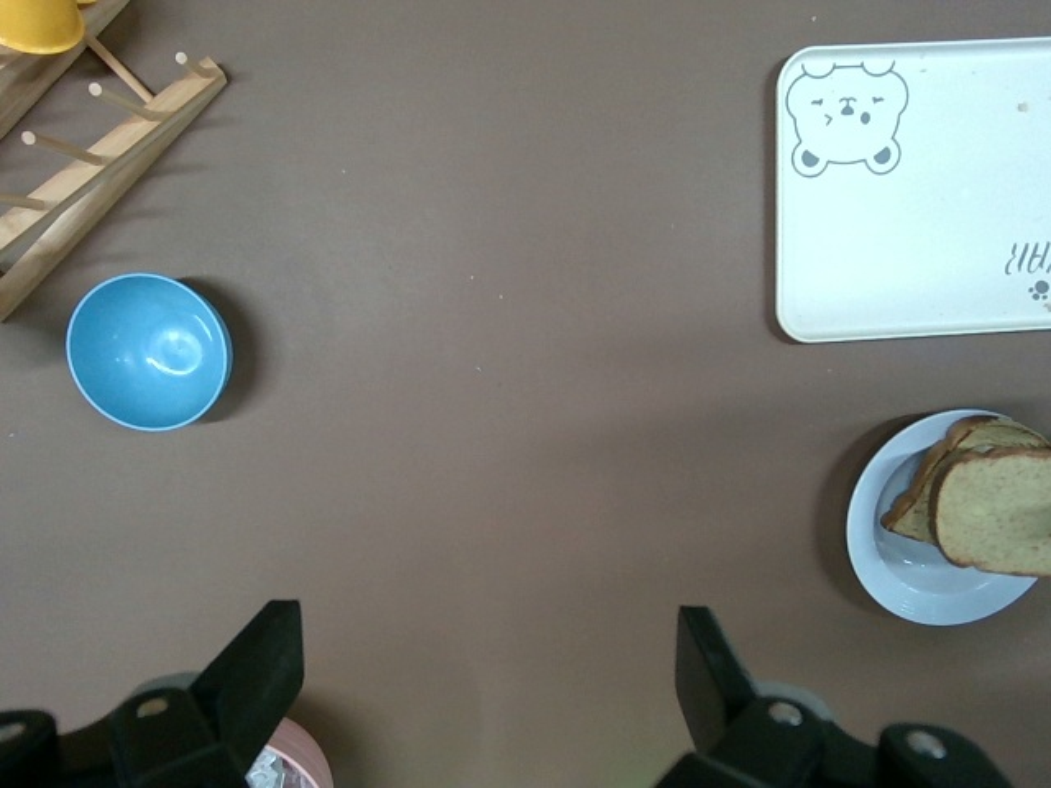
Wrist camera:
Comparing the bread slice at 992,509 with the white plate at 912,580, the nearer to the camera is the bread slice.
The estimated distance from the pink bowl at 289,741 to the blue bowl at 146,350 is thirty-nine centimetres.
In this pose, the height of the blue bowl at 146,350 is five centimetres.
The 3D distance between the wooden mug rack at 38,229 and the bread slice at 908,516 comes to eighty-one centimetres.
